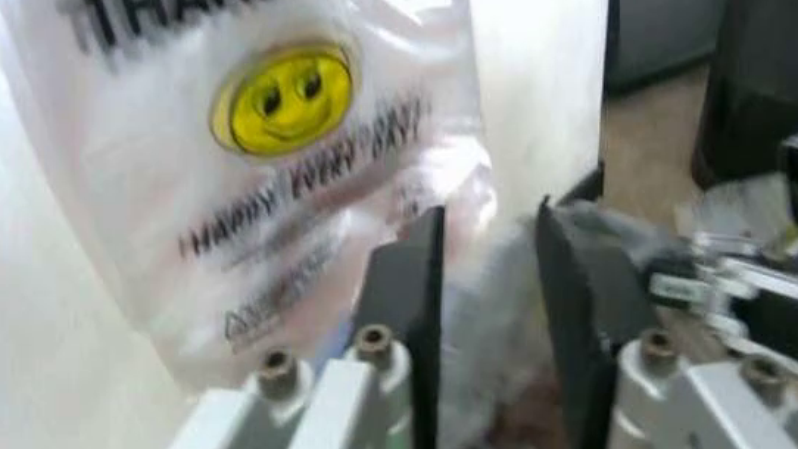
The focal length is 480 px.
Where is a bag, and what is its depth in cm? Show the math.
Position in the image: (242, 66)
Edge pixels: (36, 148), (477, 91)
Size in the image = sqrt((477 - 36)**2 + (148 - 91)**2) = 445 px
Actual size ~ 34.2 cm
Distance from the camera = focal length * actual size / size in the image = 480 * 34.2 / 445 = 36.9 cm
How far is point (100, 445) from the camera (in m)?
0.432
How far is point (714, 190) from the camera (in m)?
0.763
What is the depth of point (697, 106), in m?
1.020
